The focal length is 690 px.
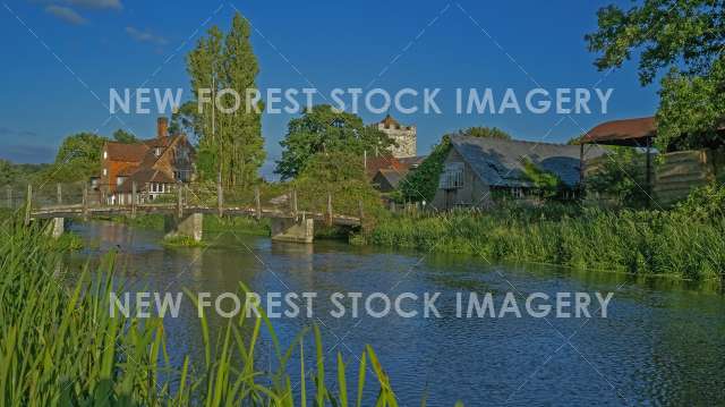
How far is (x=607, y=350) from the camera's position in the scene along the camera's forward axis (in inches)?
361

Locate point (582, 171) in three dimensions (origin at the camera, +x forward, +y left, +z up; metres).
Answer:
(31.72, -10.08, 1.45)

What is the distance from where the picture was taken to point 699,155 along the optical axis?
21.1 m

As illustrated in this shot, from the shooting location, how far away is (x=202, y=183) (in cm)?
4291

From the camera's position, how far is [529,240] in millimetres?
22438

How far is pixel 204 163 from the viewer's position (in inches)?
1860

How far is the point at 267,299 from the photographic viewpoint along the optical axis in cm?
1296

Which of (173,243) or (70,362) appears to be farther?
(173,243)

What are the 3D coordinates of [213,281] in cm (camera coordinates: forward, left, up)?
(1580, 339, -178)

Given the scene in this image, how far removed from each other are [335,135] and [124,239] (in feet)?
100

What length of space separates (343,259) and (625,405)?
1677 cm

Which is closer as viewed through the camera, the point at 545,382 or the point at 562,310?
the point at 545,382

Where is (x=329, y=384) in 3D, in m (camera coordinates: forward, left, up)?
(7.04, 0.34, -1.84)

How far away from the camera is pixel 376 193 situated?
3594 cm

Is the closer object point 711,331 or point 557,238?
point 711,331

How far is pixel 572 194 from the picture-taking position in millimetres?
38219

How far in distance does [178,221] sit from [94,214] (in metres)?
4.03

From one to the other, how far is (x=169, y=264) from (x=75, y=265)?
8.97 ft

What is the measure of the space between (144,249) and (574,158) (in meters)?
27.6

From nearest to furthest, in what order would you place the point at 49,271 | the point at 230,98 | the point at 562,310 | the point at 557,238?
the point at 49,271
the point at 562,310
the point at 557,238
the point at 230,98

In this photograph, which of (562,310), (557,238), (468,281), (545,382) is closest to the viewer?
(545,382)

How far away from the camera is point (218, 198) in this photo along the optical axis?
100ft

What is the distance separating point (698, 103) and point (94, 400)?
15.5 meters
